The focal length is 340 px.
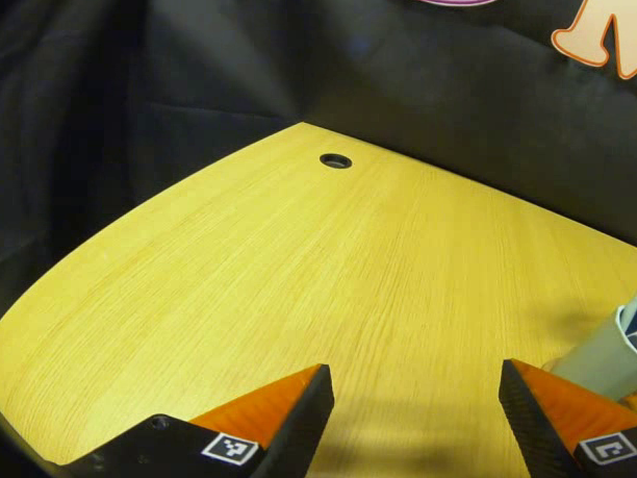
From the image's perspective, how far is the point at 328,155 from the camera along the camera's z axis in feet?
1.794

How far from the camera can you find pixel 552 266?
0.384 metres

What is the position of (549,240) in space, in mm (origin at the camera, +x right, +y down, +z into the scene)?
(370, 4, 446)

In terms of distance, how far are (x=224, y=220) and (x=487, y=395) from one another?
0.325 m

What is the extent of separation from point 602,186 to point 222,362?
0.688m

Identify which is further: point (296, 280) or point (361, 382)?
point (296, 280)

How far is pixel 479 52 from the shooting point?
1.370 feet

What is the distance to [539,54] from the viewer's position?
0.372 meters

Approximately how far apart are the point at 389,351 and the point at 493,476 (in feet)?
0.480

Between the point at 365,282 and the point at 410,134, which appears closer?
the point at 365,282

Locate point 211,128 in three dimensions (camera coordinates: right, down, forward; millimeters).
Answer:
(-238, -252, 645)

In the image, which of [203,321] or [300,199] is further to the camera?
[300,199]

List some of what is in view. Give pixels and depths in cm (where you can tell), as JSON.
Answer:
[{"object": "wooden desk", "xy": [296, 284], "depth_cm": 30.5}, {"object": "cup", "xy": [603, 359]}, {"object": "black cloth wall", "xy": [379, 76], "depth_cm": 51.7}]

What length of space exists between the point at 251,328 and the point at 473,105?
0.515 metres

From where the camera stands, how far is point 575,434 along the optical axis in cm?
6.4

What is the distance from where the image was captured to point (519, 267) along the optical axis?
37.2 centimetres

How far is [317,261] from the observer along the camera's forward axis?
335mm

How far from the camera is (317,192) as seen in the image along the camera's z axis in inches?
17.45
